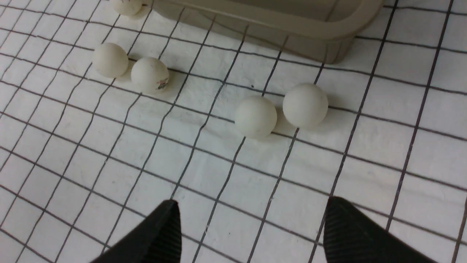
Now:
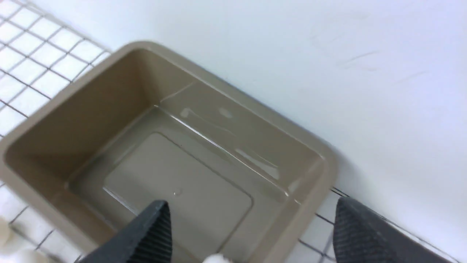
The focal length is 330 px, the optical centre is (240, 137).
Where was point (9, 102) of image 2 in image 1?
out of view
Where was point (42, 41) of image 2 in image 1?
out of view
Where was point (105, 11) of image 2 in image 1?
out of view
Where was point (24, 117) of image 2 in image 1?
out of view
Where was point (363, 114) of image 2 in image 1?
out of view
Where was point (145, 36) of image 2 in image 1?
out of view
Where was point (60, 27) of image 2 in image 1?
out of view
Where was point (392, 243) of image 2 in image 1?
on the gripper
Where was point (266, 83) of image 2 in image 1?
out of view
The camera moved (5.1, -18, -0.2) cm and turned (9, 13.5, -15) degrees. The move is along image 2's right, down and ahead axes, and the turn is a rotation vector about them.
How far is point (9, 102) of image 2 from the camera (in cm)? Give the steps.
Same point in image 1: out of view, so can't triangulate
Depth ≈ 47.6 cm
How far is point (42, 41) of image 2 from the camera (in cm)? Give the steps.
Same point in image 1: out of view, so can't triangulate
Depth ≈ 53.8 cm
